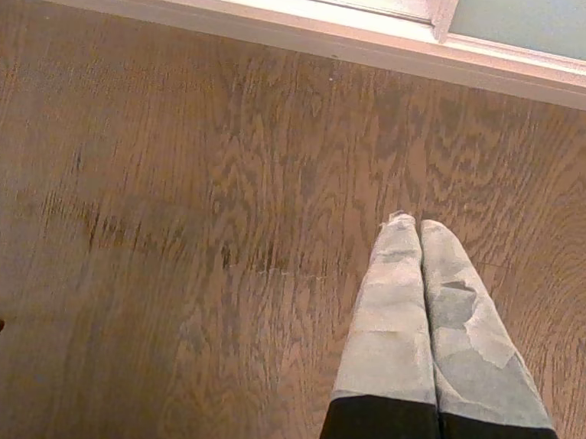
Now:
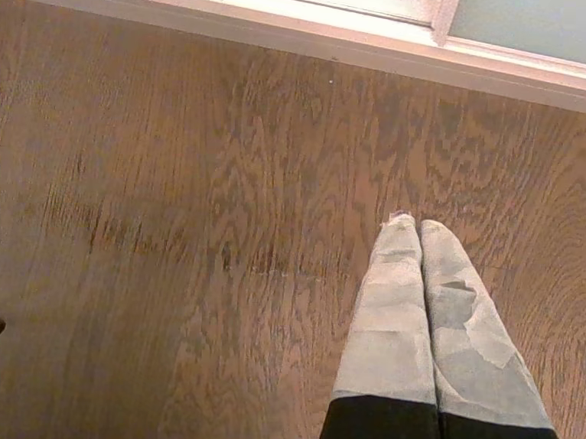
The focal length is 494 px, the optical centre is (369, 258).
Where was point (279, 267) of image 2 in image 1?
[279, 265]
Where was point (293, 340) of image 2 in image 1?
[293, 339]
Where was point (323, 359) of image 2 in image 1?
[323, 358]
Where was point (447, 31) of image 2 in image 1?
[448, 28]
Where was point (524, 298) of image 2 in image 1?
[525, 296]
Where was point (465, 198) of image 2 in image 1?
[465, 196]
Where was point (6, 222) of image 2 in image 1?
[5, 221]
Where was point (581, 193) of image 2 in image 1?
[581, 191]
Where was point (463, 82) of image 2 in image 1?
[463, 80]
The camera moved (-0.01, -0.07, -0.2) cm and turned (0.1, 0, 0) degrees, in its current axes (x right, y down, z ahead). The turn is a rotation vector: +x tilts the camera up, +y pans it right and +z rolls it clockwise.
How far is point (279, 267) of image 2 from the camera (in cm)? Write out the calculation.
Match in image 1: (279, 265)
Lens distortion: small
With the camera's turn undone = (279, 265) rotated by (-0.1, 0, 0) degrees = (279, 266)
Shift in y = 266 - 267 = -1 px, too small to triangulate
Depth by eye ≈ 59.2 cm
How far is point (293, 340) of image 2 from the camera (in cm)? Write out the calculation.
Match in image 1: (293, 339)
Lens distortion: small
With the camera's turn undone = (293, 339) rotated by (-0.1, 0, 0) degrees = (293, 340)
Shift in x = 293 - 293 = 0 px, too small to triangulate
Depth by eye ≈ 58.6 cm
